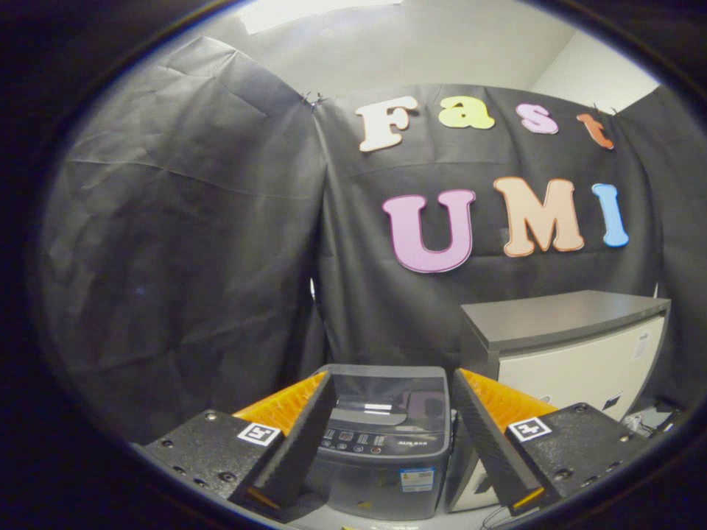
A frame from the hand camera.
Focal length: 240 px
| nearest to cam (the surface at (509,333)|the surface at (341,275)) | The surface at (509,333) |
| the small grey top-loading washing machine located at (386,442) distance from viewpoint | 302 mm |
| range to the surface at (590,303) | 276 mm |
